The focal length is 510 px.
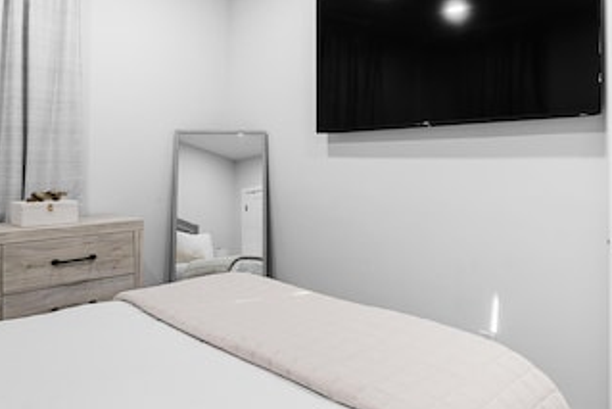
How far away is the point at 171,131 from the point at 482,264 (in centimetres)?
231

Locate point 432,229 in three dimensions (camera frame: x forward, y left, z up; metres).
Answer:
(2.79, -0.68, -0.12)

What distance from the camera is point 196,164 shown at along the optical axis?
3.72 metres

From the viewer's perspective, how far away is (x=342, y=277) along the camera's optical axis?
129 inches

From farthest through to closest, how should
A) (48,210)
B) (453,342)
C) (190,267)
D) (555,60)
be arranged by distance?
(190,267)
(48,210)
(555,60)
(453,342)

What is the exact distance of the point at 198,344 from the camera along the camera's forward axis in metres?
1.68

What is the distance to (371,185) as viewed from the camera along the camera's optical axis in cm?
308

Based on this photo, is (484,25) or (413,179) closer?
(484,25)

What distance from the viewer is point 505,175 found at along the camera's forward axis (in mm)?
2470

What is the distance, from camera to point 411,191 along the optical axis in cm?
287

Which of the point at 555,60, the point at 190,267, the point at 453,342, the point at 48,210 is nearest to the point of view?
the point at 453,342

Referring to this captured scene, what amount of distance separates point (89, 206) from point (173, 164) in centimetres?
66

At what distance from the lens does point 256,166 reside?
3744 millimetres

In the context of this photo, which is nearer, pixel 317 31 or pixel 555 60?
pixel 555 60

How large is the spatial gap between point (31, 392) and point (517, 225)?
81.8 inches

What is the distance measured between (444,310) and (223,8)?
9.17ft

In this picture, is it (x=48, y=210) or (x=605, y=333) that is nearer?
(x=605, y=333)

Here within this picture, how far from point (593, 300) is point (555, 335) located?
0.80ft

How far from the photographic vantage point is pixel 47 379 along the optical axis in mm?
1389

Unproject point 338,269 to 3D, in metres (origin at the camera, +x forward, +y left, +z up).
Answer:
(3.30, -0.20, -0.40)

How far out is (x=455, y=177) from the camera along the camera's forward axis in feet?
8.74

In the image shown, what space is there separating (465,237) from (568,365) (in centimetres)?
72

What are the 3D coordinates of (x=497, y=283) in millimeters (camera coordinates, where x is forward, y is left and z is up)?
(2542, -936, -372)
